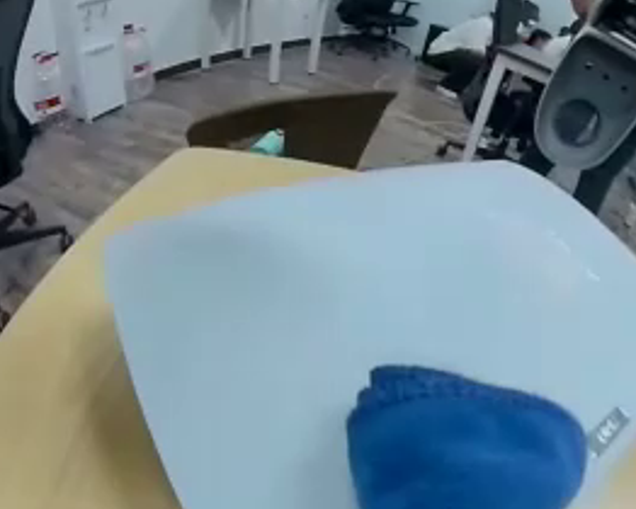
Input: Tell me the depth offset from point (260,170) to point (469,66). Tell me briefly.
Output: Point (469,66) is 290 centimetres farther back.
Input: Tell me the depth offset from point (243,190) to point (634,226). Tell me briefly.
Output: Point (634,226) is 168 centimetres farther back.
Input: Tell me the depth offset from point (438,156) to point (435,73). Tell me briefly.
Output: Point (435,73) is 181 centimetres farther back.
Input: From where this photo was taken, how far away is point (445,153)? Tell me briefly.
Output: It's 236 centimetres away.
